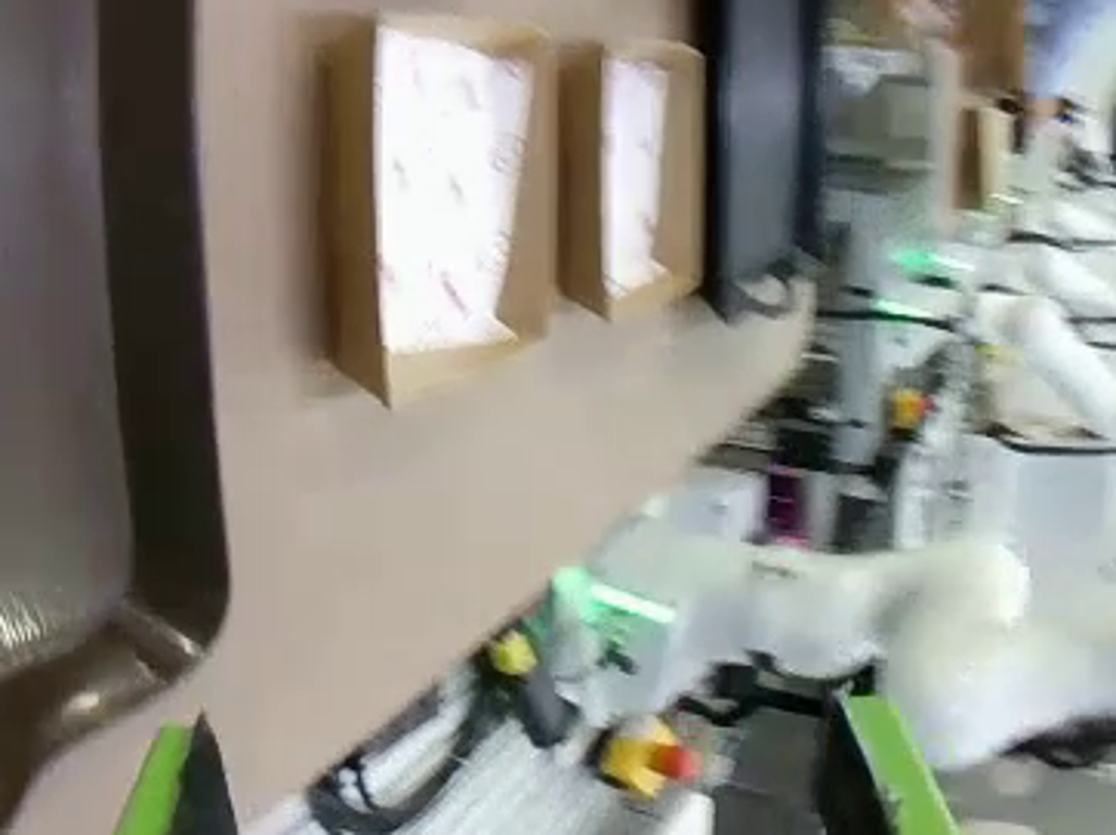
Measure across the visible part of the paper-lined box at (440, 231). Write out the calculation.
True span ≈ 15.5 cm
Endpoints: (440, 20), (440, 386)
Span in the image = 386 - 20 = 366 px
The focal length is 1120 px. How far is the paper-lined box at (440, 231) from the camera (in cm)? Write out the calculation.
Distance = focal length * true span / span in the image = 1120 * 15.5 / 366 = 47.4 cm
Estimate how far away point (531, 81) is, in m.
0.510
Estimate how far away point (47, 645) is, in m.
0.314
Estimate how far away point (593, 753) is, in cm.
112.4
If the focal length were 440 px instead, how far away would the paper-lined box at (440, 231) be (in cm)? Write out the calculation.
Distance = focal length * true span / span in the image = 440 * 15.5 / 366 = 18.6 cm
